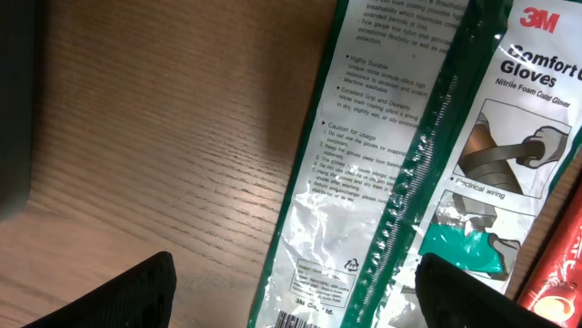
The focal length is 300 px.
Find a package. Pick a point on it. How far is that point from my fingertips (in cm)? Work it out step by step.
Where the fingertips would meet: pixel (290, 269), depth ≈ 9.5 cm
Package: pixel (439, 145), depth ≈ 14.7 cm
Ahead = object depth - fingertip depth = 14.7 - 9.5 = 5.2 cm
Right of the fingertips ≈ 7.4 cm
Down from the fingertips ≈ -4.3 cm
Distance = √(ahead² + right² + down²) = √(5.2² + 7.4² + (-4.3)²) = 10.0 cm
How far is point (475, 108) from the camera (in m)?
0.139
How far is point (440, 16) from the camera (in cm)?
14.1
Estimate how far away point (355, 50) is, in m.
0.149
